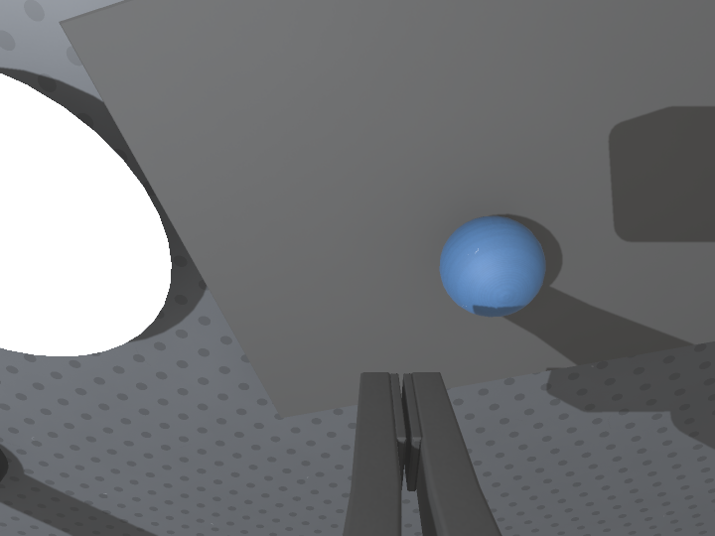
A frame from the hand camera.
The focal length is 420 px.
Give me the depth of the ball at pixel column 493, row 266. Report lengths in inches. roughly 5.8 in
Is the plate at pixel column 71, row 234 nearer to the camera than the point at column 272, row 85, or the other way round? the point at column 272, row 85
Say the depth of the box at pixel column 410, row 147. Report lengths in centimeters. roughly 16.0 cm
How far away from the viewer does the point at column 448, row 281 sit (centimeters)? roughly 16.1 cm
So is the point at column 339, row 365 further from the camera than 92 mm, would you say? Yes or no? yes
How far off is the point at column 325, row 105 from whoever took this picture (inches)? roughly 6.0 in
